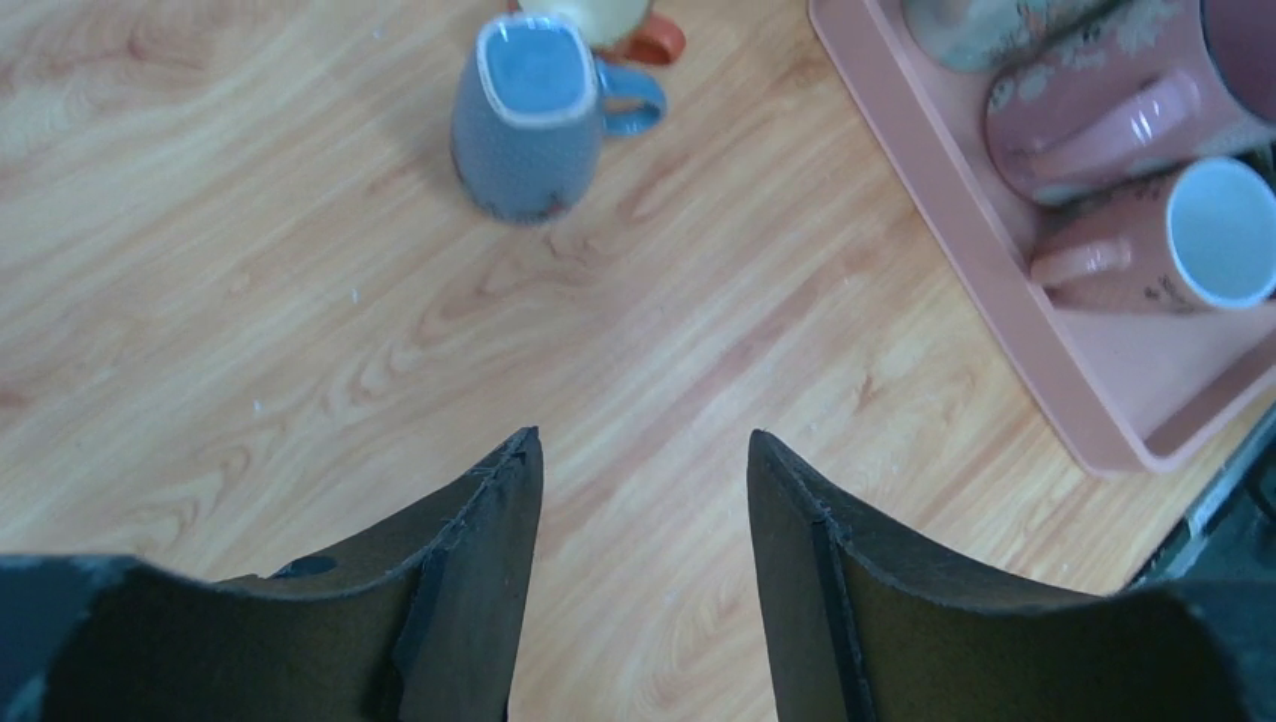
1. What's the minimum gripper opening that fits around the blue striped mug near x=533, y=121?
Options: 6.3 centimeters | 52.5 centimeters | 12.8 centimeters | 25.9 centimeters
6.3 centimeters
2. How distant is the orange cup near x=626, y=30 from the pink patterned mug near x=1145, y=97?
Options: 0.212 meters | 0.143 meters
0.212 meters
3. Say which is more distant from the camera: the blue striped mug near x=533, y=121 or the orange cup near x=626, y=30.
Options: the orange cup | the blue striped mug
the orange cup
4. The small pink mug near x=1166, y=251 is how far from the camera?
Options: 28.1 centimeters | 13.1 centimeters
28.1 centimeters
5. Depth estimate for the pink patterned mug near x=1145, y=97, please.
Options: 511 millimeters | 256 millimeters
256 millimeters
